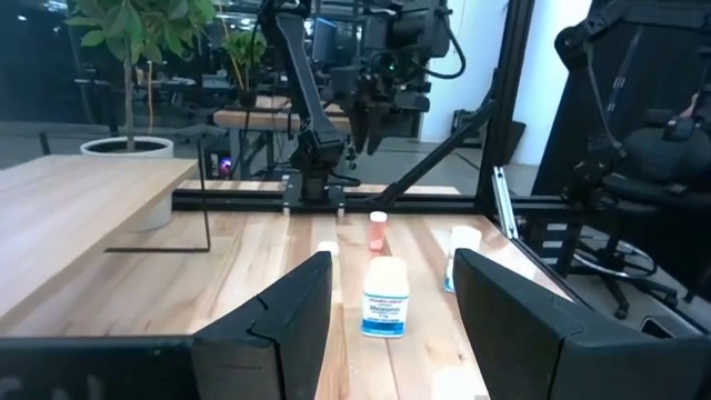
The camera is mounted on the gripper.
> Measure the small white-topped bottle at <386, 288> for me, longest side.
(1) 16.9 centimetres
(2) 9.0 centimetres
2
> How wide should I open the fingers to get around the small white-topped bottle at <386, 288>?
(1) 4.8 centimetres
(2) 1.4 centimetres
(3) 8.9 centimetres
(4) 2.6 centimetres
1
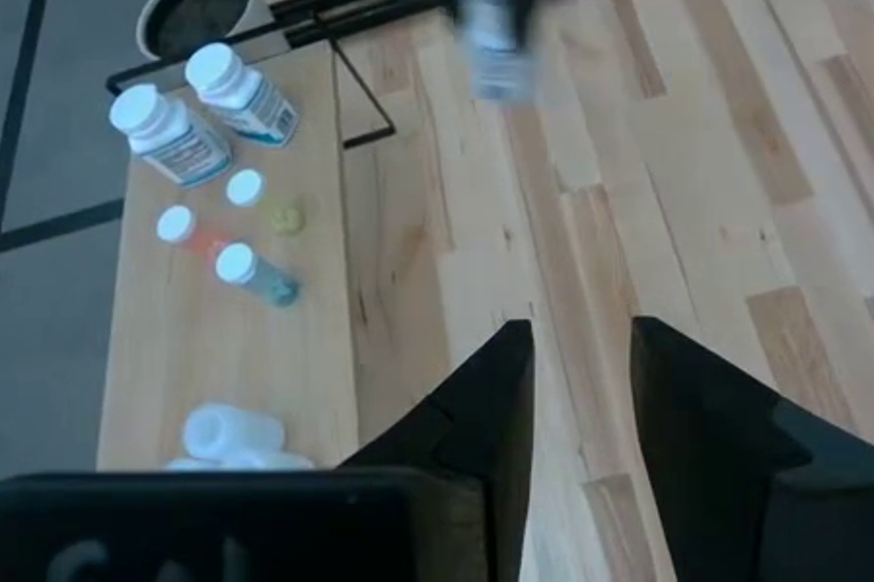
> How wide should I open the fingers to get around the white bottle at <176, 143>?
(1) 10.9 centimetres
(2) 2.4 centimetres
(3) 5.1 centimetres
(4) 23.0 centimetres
3
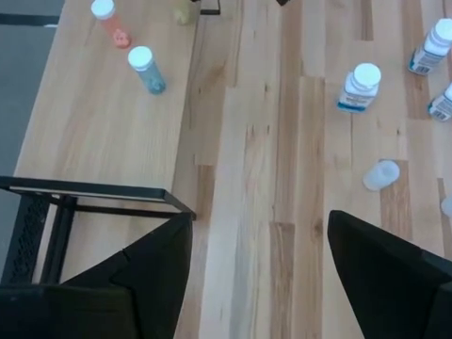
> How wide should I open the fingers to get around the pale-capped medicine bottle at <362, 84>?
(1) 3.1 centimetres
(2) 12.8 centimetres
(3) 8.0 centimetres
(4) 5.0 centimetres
4
